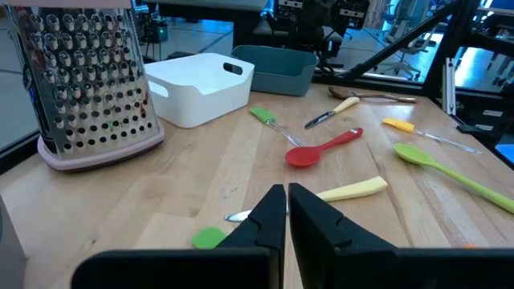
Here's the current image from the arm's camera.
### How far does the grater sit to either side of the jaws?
20.6 centimetres to the left

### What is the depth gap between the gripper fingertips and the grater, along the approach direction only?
~19.8 centimetres

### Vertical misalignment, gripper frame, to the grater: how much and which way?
2.7 centimetres up

